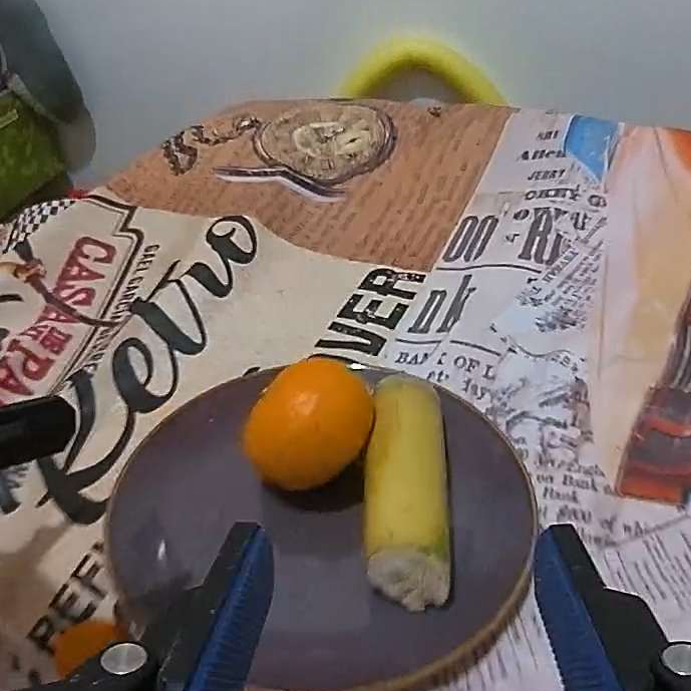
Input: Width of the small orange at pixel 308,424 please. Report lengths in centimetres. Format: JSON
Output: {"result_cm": 6.3}
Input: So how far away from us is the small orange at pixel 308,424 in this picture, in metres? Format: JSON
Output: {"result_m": 0.265}
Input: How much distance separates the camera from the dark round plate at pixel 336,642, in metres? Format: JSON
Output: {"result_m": 0.232}
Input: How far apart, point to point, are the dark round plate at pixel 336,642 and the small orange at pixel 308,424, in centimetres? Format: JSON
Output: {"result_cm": 9.3}
